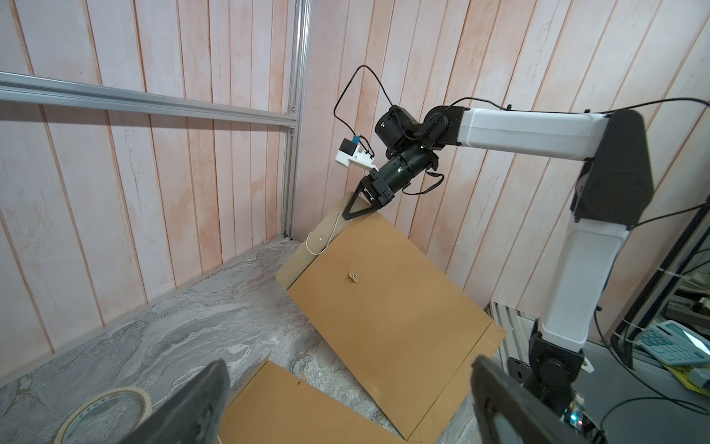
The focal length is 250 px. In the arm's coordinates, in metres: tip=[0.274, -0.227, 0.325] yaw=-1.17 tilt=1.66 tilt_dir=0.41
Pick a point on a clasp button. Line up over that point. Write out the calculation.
Clasp button: pixel (352, 276)
Spot straight below the gripper: below the picture
Gap right in the picture ≈ 0.028 m
Gap up in the picture ≈ 0.341 m
Picture right, in the arm's axes = (cos(yaw), sin(yaw)) = (cos(-1.17), sin(-1.17)) = (0.390, -0.921)
Picture up, in the arm's axes = (-sin(yaw), cos(yaw)) = (0.921, 0.390)
Move = gap right × picture right + gap up × picture up = 0.028 × (0.390, -0.921) + 0.341 × (0.921, 0.390) = (0.325, 0.107) m
Goal = tip + move = (0.274, -0.227) + (0.325, 0.107) = (0.599, -0.120) m
Distance to move = √(0.325² + 0.107²) = 0.342 m
Lined up to begin with (within 0.02 m)? 0.342 ≥ 0.02, so no
